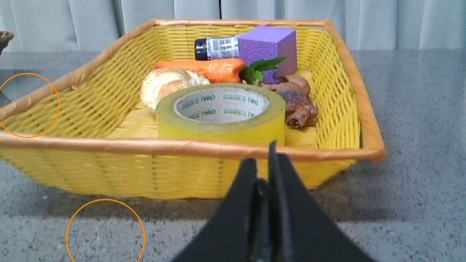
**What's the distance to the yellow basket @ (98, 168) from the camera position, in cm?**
The yellow basket @ (98, 168) sits about 28.5 centimetres away.

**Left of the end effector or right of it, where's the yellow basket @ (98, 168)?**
Left, no doubt.

